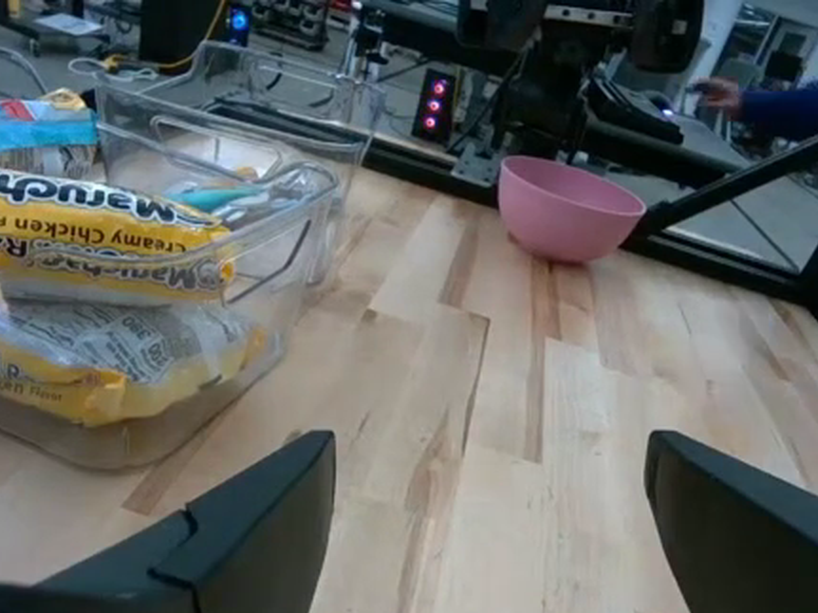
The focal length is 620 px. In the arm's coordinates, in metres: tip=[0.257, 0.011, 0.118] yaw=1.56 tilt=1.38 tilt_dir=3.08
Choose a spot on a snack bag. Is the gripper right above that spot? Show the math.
Snack bag: pixel (27, 226)
Spot straight below the gripper: below the image
Gap right in the image ~ -0.151 m
Gap up in the image ~ 0.123 m
Image right, in the arm's axes = (cos(yaw), sin(yaw)) = (cos(1.56), sin(1.56)) = (0.011, 1.000)
Image up, in the arm's axes = (-sin(yaw), cos(yaw)) = (-1.000, 0.011)
Move = gap right * image right + gap up * image up = -0.151 * (0.011, 1.000) + 0.123 * (-1.000, 0.011) = (-0.125, -0.150) m
New position = tip + move = (0.257, 0.011) + (-0.125, -0.150) = (0.132, -0.139) m
Length of the move = sqrt((-0.125)**2 + (-0.150)**2) = 0.195 m
Lined up (within 0.02 m)? 0.195 >= 0.02, so no
